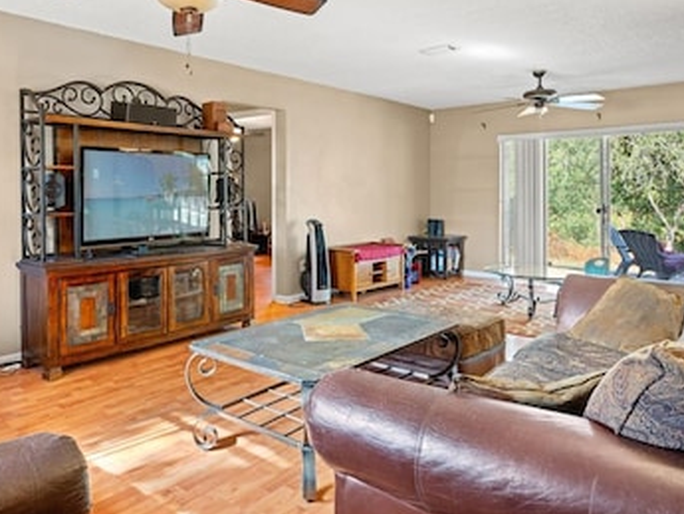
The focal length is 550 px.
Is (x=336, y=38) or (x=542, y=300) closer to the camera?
(x=336, y=38)

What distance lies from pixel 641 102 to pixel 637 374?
6.77 m

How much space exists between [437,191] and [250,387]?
227 inches

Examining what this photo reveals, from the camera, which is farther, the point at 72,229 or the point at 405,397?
the point at 72,229

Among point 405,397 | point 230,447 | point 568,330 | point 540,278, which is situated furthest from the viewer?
point 540,278

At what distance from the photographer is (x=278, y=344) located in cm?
272

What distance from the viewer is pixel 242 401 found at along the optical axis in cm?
309

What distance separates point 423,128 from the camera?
8.35m

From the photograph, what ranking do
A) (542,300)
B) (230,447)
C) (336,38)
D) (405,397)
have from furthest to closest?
(542,300) → (336,38) → (230,447) → (405,397)

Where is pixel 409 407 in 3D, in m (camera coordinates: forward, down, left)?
(1.43, 0.36, -0.15)

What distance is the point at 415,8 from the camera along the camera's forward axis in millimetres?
3704

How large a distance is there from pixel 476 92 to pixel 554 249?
94.6 inches

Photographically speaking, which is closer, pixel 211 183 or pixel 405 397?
pixel 405 397

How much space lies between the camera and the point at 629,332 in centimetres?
309

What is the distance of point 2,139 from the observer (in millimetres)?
3517

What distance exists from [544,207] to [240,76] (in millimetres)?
4641

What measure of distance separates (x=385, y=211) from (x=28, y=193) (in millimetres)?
4844

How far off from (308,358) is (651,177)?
615 cm

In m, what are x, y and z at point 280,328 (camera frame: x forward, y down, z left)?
(3.00, 0.37, 0.34)

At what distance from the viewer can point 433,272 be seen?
8.04 meters

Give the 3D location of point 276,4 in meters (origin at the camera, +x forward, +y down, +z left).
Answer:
(2.54, -1.22, 0.32)

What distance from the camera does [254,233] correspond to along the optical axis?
9899 mm

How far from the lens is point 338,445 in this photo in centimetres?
152
